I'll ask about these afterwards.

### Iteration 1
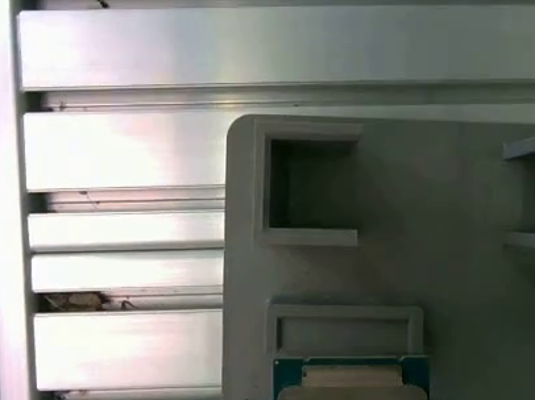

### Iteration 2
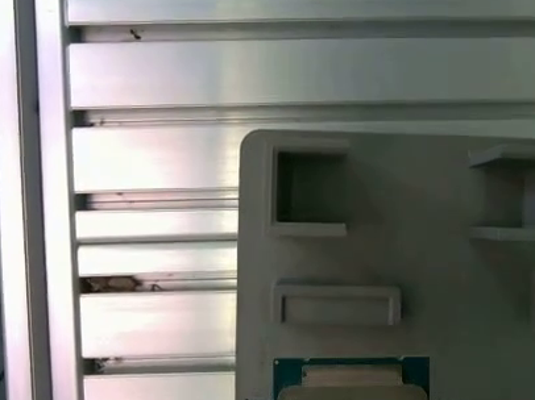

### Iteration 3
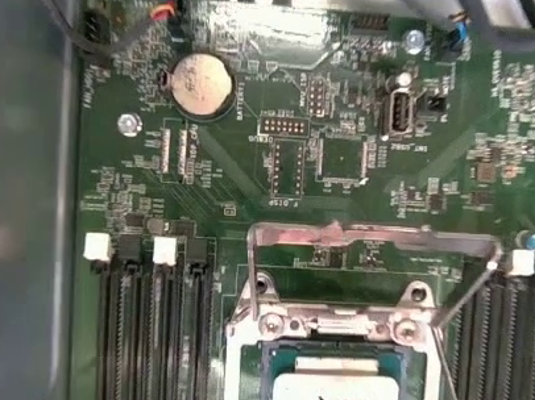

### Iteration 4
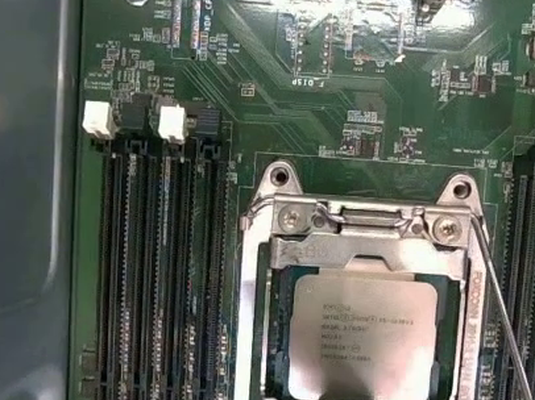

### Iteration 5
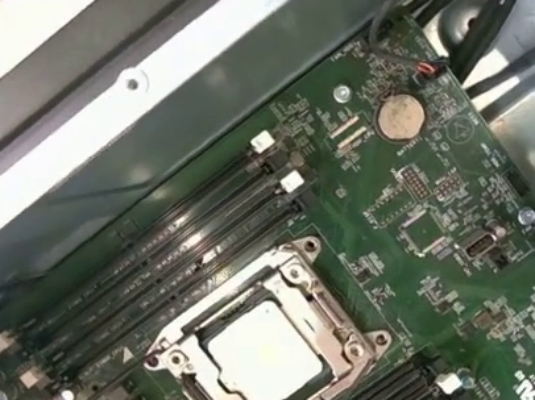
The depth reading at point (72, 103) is 9.2 centimeters.
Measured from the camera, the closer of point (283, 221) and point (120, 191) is point (120, 191).
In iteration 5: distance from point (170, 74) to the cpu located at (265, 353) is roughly 17.7 centimeters
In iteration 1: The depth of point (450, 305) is 19.7 centimeters.
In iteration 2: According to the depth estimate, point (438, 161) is 24.0 centimeters from the camera.
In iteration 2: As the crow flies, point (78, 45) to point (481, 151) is 19.3 centimeters.
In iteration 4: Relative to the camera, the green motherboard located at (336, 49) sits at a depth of 16.0 centimeters.
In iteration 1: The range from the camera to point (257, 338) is 20.2 centimeters.
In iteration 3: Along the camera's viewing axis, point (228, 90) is 17.7 centimeters out.
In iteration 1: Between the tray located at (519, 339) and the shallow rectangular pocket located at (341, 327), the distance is 7.3 centimeters.
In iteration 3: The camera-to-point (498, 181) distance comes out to 18.1 centimeters.
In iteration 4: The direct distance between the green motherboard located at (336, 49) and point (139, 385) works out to 12.2 centimeters.
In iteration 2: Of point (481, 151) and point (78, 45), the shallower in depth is point (481, 151).
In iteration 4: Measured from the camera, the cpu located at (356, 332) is 15.4 centimeters away.
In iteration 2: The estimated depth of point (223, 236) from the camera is 25.4 centimeters.
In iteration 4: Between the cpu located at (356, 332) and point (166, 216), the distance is 6.8 centimeters.
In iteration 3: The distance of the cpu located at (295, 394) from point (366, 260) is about 5.2 centimeters.
